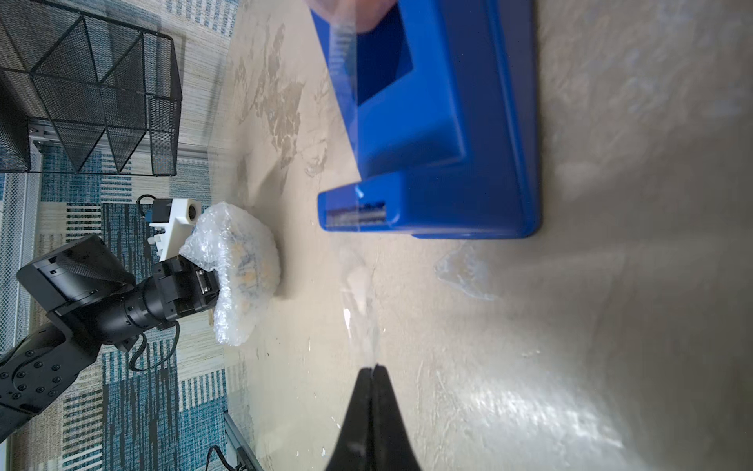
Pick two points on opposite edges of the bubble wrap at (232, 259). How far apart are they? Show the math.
True size ≈ 12.1 cm
Edges: (210, 207), (259, 321)
Size in pixels = √((259 − 210)² + (321 − 207)²) = 124 px
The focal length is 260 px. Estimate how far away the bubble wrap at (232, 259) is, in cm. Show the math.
Distance from the camera = focal length × true size / size in pixels = 260 × 12.1 / 124 = 25.4 cm
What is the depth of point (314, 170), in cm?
24.6
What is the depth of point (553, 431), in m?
0.10
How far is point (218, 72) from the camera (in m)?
0.60
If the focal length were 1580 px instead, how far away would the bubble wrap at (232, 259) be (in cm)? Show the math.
Distance from the camera = focal length × true size / size in pixels = 1580 × 12.1 / 124 = 154.2 cm
